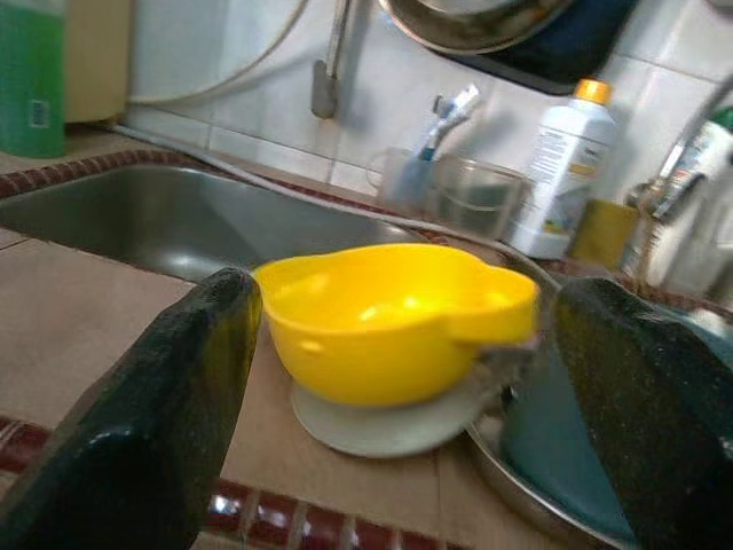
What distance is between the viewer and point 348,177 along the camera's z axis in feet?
2.287

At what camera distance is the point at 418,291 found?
265mm

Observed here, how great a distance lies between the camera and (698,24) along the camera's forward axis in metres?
0.592

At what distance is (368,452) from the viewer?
206 mm

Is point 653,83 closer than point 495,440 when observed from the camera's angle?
No

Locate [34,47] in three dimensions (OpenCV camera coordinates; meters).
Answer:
(-0.307, -0.205, 0.424)

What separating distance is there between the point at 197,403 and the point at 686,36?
758 millimetres

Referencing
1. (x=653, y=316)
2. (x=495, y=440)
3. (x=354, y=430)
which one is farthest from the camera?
(x=495, y=440)

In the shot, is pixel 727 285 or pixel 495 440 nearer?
pixel 495 440

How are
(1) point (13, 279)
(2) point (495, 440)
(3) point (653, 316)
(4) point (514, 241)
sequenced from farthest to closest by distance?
(4) point (514, 241) > (1) point (13, 279) > (2) point (495, 440) > (3) point (653, 316)

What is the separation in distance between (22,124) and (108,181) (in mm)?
98

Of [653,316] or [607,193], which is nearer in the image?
[653,316]

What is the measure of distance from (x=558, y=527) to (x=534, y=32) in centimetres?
54.3

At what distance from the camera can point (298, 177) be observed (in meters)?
0.689

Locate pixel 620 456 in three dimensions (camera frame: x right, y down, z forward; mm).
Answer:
(43, 32, 79)

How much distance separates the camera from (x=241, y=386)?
0.290 feet

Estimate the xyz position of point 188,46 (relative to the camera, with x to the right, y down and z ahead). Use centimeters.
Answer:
(-25.3, -31.4, 64.6)

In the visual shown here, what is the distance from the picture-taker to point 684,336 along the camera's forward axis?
0.072 m

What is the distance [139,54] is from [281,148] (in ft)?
0.776

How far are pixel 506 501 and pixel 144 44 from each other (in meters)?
0.720

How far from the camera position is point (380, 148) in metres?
0.678

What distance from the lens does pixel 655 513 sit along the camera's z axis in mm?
71

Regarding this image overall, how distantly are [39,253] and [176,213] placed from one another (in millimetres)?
329
